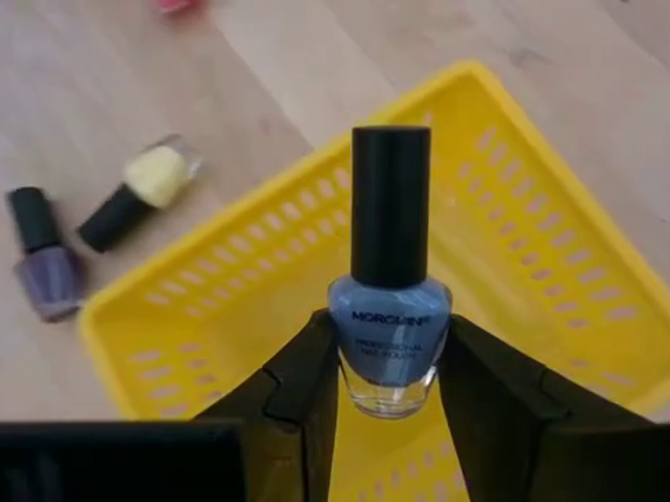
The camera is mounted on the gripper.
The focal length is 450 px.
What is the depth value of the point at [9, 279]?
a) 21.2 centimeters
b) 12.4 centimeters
a) 21.2 centimeters
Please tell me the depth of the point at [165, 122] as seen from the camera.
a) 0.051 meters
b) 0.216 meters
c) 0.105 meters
b) 0.216 meters
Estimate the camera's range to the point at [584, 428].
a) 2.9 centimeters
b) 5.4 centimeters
b) 5.4 centimeters
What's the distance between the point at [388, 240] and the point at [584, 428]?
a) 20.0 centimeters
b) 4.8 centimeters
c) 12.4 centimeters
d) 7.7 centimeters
b) 4.8 centimeters
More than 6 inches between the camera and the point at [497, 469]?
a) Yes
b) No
b) No
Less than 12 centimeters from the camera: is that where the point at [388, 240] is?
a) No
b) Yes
b) Yes
